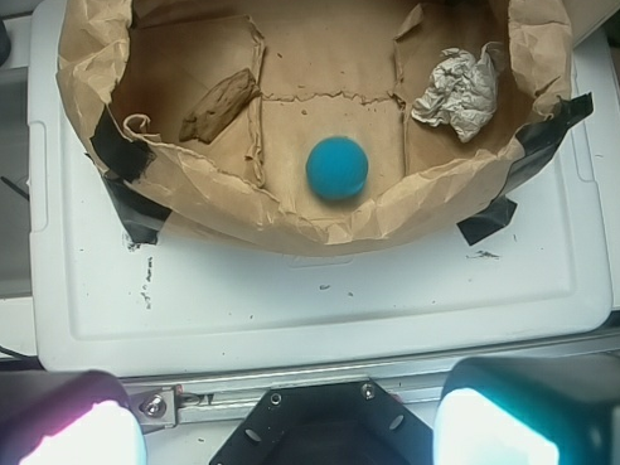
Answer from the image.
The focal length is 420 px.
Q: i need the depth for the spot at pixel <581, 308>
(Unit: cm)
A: 30.1 centimetres.
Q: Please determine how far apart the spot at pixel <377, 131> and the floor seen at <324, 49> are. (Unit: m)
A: 0.073 metres.
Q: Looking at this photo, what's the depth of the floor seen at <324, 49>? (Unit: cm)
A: 31.0 centimetres.
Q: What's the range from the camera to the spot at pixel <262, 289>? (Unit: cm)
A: 28.6 centimetres.
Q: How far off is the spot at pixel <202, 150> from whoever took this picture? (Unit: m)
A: 0.290 metres.
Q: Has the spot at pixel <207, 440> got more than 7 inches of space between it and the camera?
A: Yes.
